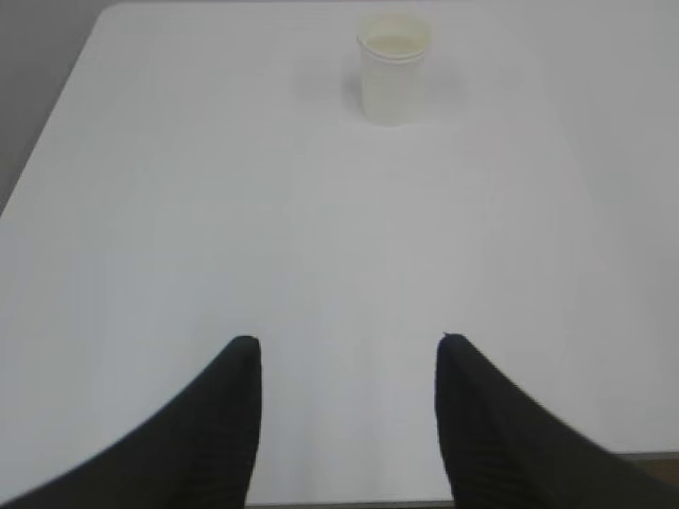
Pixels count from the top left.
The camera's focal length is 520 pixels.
### I need to know if the cup located at (394, 70) is closer than 30cm to the camera. Write 1 for yes and 0 for no.
0

### Seen from the camera, which is farther off, the surface at (170, 215) or the surface at (268, 22)? Tell me briefly.
Farther: the surface at (268, 22)

### Depth check: is the surface at (318, 152) in front of the surface at (493, 480) from the camera's point of view? Write 1 for yes and 0 for no.
0

### Find the depth of the surface at (21, 349). (in cm) Round it. Tell me briefly.
Roughly 38cm from the viewpoint.

### Give me the range from the camera to the surface at (501, 173). (in cm) Round it. Answer in a sentence.
It's about 48cm away.

### How far does the surface at (236, 173) lie from the point of view of this shot? (in cm) Round it. Tell me briefly.
Approximately 48cm.

